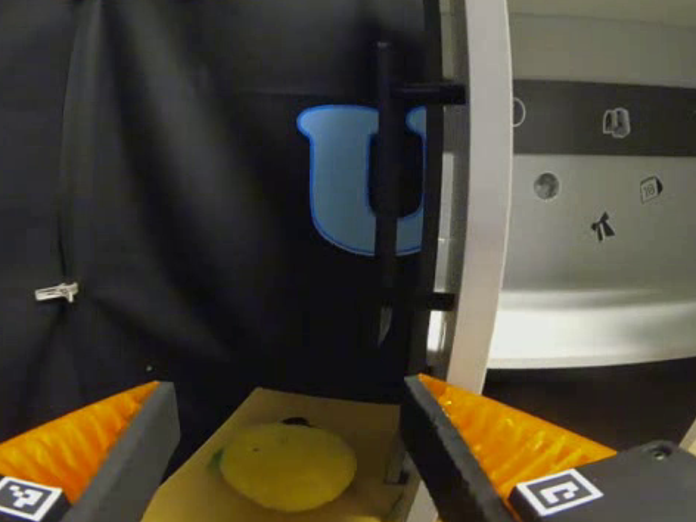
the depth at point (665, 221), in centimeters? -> 63.1 cm
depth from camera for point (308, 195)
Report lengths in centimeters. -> 90.9 cm
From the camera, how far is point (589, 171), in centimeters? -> 63.1 cm
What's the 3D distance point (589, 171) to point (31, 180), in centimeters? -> 94.4 cm
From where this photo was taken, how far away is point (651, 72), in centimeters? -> 56.7 cm
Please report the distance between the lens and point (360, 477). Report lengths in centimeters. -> 68.4 cm
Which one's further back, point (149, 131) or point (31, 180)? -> Point (149, 131)
